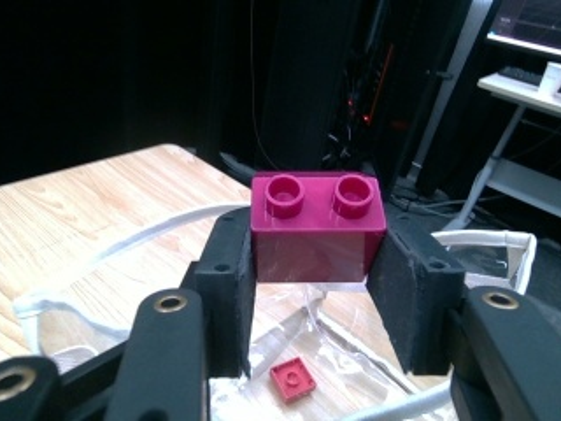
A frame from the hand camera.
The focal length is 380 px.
### How wide is the red brick at (293, 378) where the fingers would close on it?
3.4 cm.

### Checking: how far is the red brick at (293, 378) from the cup at (558, 78)?
137.8 cm.

### Range to the magenta two-stud brick at (318, 227)?
8.9 cm.

